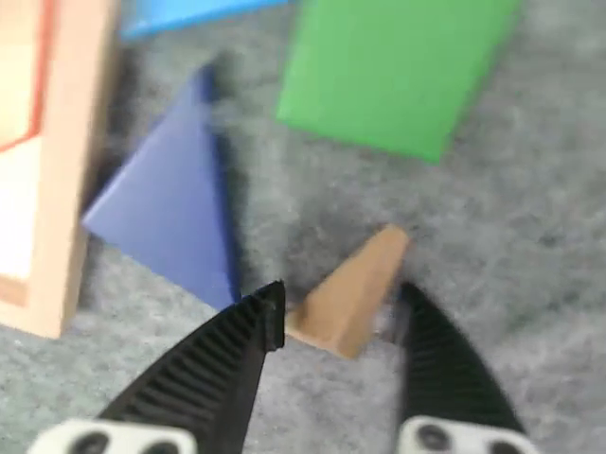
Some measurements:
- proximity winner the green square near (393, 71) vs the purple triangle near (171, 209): The green square.
